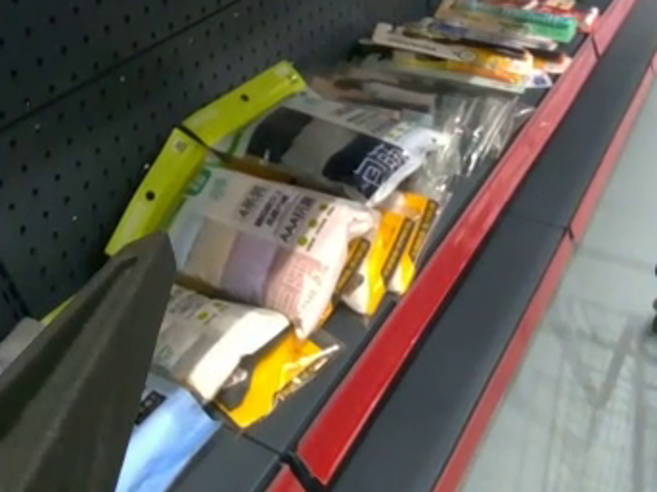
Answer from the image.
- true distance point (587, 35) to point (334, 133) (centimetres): 63.1
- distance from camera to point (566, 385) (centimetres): 111.6
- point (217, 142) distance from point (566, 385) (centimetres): 79.5
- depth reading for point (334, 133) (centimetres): 63.4
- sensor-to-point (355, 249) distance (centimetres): 57.6
